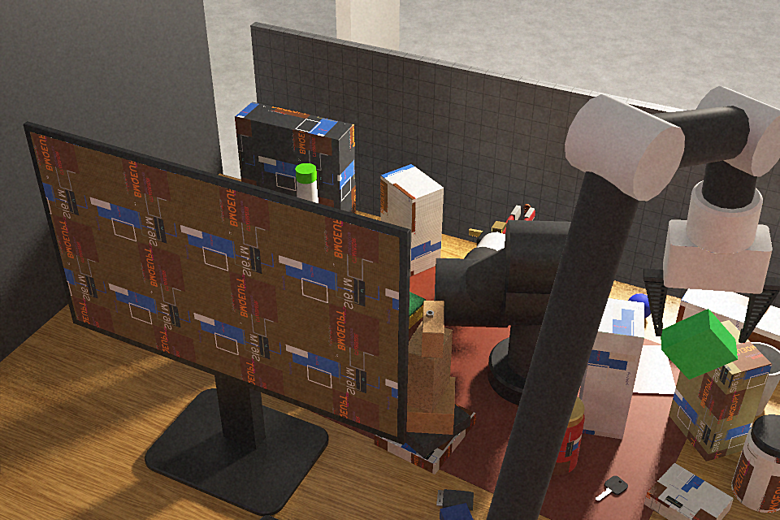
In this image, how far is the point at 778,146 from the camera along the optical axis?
2.818ft

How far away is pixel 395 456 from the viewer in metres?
1.36

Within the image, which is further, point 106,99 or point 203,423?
point 106,99

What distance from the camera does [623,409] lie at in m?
1.35

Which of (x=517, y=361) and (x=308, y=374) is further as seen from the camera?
(x=517, y=361)

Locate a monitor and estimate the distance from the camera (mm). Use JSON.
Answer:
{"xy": [233, 307], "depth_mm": 1189}

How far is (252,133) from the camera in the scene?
1.58 m

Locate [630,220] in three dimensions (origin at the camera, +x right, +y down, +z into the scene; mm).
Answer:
(187, -31, 755)

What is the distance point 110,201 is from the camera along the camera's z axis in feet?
3.88

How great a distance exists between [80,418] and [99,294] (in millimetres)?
226

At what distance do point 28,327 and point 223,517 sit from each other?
1.671ft

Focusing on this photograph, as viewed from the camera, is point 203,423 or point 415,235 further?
point 415,235

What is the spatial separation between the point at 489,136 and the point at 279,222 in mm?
865

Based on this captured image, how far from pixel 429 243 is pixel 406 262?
653mm

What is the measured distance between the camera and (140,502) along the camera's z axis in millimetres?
1293

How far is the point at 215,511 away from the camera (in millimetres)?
1281

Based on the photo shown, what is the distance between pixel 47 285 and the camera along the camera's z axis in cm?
156.4

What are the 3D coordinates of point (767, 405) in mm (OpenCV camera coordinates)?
(563, 217, 1441)
